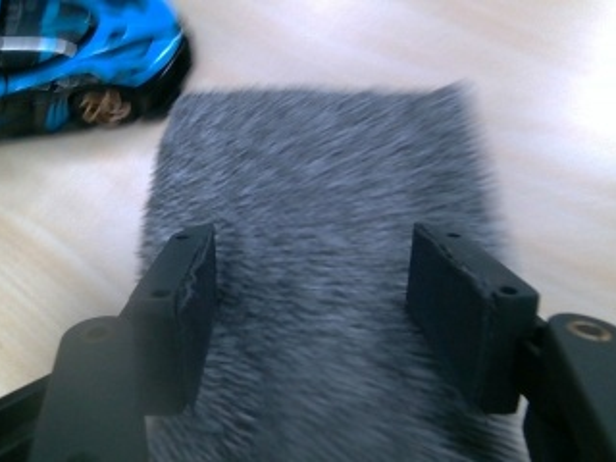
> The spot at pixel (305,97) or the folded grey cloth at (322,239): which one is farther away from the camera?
the spot at pixel (305,97)
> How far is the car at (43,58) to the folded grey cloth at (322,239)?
about 11.9 centimeters
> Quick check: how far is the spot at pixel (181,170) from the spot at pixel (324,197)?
about 5.3 centimeters
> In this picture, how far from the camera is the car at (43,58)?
about 14.2 centimeters
